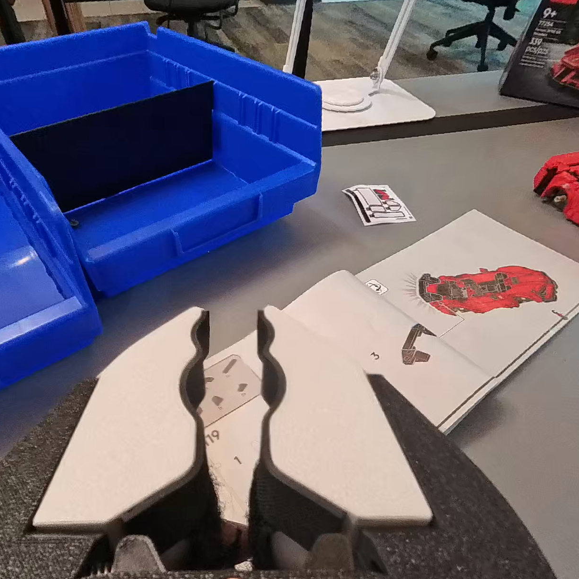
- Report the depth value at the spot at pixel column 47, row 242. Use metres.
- approximately 0.222 m
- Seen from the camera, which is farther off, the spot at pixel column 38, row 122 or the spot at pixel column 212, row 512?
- the spot at pixel column 38, row 122
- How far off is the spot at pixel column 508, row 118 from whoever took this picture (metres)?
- approximately 0.600 m
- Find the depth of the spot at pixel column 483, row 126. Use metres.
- approximately 0.575 m
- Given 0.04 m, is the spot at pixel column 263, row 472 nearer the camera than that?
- no
